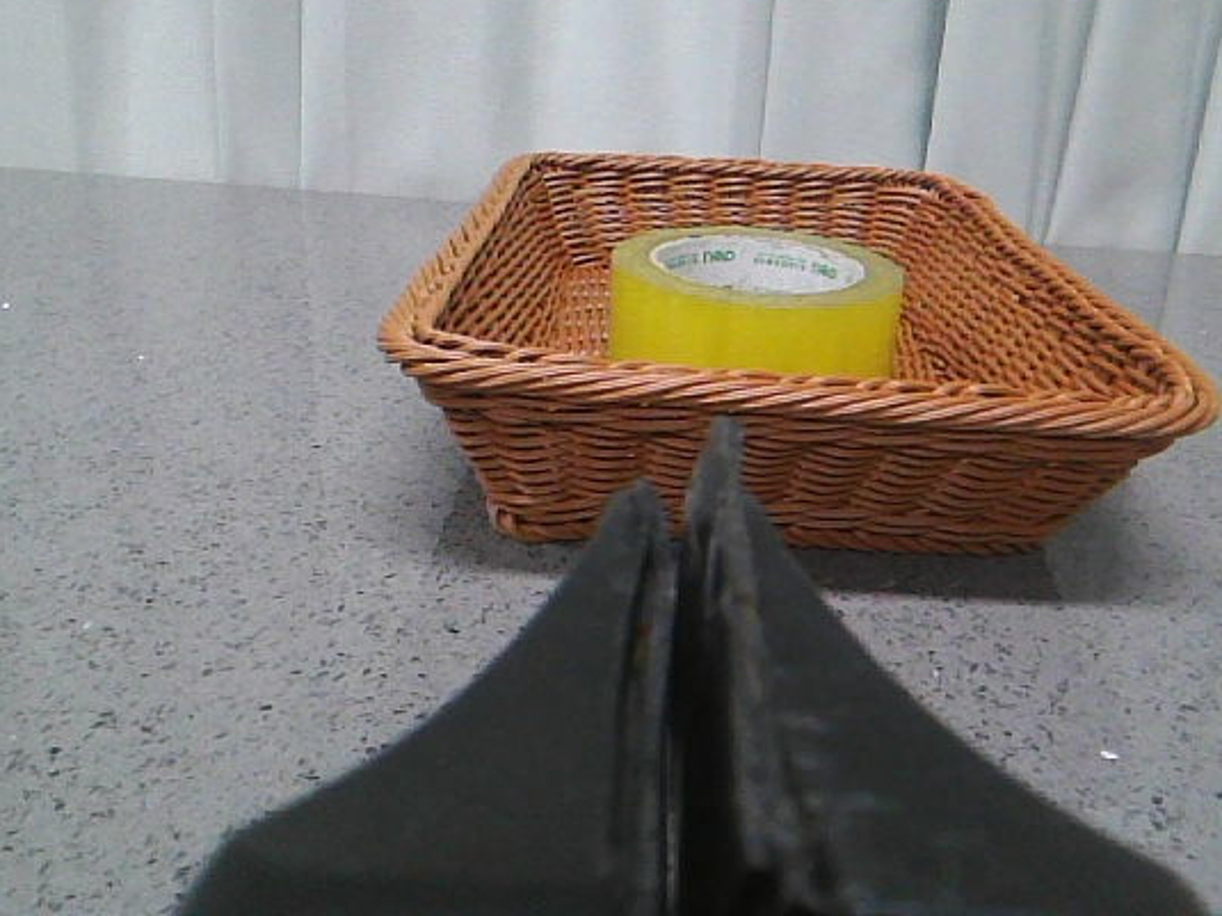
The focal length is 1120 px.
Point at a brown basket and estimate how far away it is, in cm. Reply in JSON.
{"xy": [1035, 419], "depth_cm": 29.8}
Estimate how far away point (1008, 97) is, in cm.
76.6
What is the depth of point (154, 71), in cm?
76.0
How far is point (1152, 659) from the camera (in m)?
0.308
